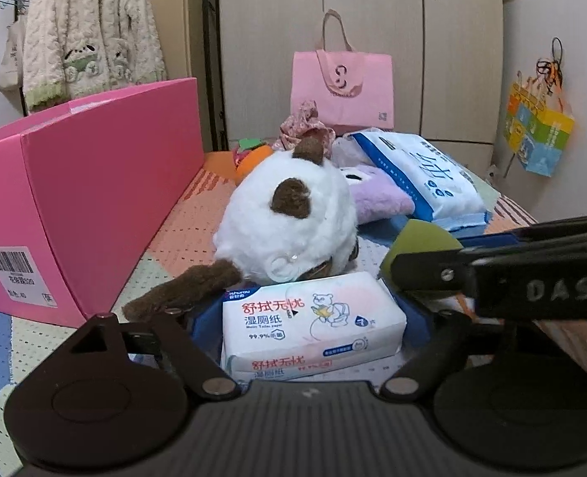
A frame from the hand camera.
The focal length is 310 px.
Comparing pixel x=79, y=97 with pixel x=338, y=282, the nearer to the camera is pixel x=338, y=282.
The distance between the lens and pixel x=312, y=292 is 134 mm.
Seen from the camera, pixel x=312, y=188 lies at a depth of 147 mm.
